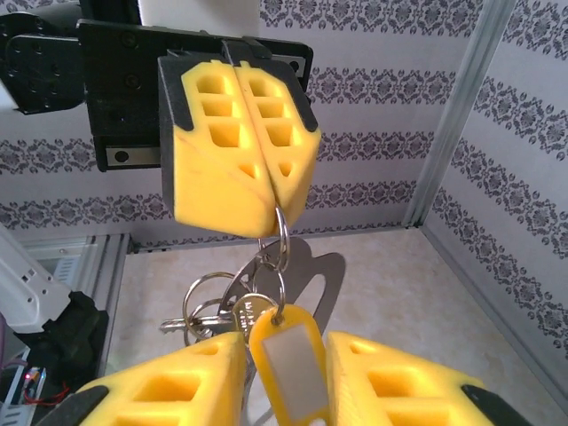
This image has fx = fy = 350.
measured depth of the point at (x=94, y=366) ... 52.9cm.
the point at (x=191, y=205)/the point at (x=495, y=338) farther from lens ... The point at (x=495, y=338).
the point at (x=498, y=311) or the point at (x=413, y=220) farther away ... The point at (x=413, y=220).
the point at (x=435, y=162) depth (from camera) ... 84.5cm.
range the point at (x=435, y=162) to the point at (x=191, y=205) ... 84.3cm.
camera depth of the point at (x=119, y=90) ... 13.8cm.
